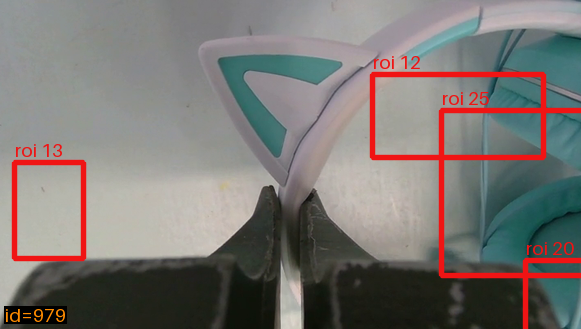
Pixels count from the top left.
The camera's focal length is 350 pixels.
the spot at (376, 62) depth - 10.5 centimetres
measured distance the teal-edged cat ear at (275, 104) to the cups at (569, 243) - 15.7 centimetres
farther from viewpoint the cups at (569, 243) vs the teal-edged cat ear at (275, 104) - The cups
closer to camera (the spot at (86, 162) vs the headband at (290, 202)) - The headband at (290, 202)
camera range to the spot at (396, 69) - 10.6 centimetres
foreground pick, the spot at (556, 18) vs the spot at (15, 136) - The spot at (556, 18)
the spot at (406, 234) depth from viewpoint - 20.0 centimetres
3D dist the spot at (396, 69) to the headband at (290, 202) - 5.7 centimetres
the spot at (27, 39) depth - 15.6 centimetres
